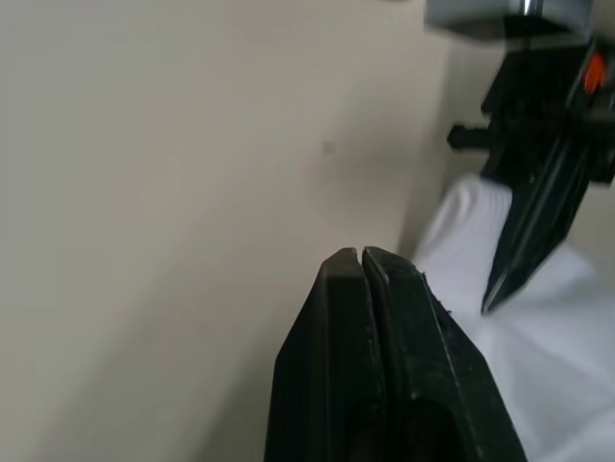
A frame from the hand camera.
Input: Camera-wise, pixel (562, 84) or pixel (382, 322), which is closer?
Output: Pixel (382, 322).
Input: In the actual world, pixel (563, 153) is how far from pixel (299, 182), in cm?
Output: 10.5 centimeters.
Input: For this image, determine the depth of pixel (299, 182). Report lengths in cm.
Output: 19.6 centimeters.
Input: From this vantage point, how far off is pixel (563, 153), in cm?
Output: 14.8 centimeters.
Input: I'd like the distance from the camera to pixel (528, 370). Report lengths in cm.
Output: 13.7 centimeters.
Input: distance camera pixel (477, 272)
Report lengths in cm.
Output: 13.7 centimeters.
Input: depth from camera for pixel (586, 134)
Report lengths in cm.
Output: 14.7 centimeters.
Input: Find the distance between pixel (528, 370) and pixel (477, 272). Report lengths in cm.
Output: 3.5 centimeters.
